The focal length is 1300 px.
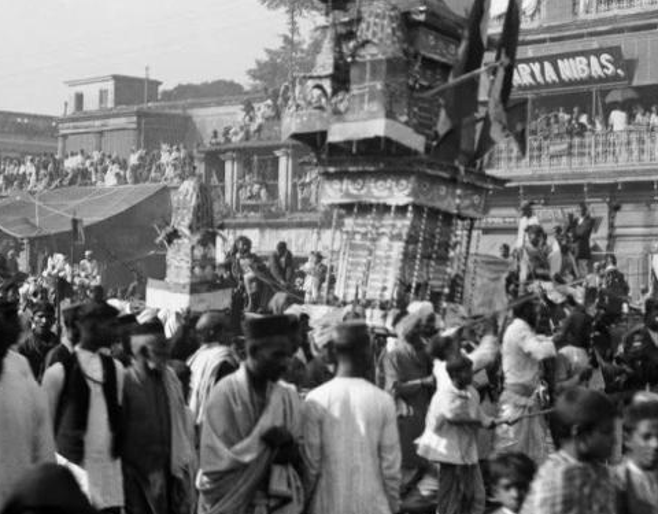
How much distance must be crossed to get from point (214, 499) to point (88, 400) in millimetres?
1289

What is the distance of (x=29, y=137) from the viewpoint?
52.3 m

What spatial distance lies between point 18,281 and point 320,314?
8.51 meters

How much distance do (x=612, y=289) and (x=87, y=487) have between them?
45.1 ft

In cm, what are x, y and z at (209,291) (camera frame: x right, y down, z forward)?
(-147, 42, 1624)

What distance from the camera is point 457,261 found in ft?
57.9

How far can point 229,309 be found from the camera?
53.2 feet

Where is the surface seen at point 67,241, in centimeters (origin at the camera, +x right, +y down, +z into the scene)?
(-669, -39, 3420)

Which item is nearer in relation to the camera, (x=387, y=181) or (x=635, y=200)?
(x=387, y=181)

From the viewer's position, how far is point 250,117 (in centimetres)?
3571

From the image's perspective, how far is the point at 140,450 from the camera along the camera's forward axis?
7138 mm

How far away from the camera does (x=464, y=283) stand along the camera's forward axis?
17794mm

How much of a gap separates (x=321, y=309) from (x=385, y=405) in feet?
30.1

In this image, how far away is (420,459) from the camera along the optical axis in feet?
35.7

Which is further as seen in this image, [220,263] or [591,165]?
[591,165]

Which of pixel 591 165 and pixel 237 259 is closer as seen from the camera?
pixel 237 259

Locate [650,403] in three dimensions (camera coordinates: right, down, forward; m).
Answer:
(1.21, 0.55, 4.80)

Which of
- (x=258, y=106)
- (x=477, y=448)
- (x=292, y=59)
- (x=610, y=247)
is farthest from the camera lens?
(x=292, y=59)

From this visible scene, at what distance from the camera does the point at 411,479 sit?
429 inches

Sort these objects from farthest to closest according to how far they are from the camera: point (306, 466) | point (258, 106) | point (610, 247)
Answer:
1. point (258, 106)
2. point (610, 247)
3. point (306, 466)

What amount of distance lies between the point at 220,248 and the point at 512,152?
1326 cm

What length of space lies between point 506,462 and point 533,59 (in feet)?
90.2

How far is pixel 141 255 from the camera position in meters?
33.9
